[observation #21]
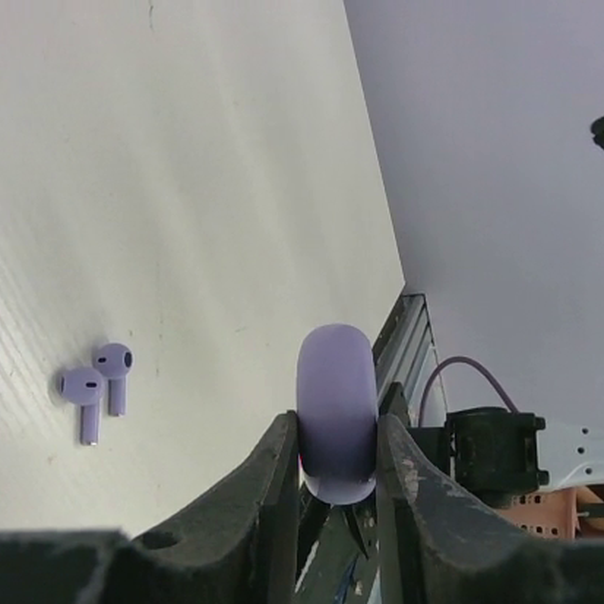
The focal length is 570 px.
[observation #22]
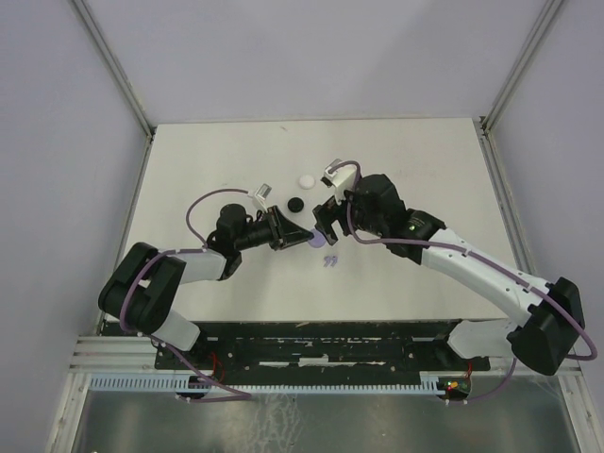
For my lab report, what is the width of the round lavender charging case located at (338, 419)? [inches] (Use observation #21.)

0.8 inches

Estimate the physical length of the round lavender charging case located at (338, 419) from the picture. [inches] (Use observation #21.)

1.9 inches

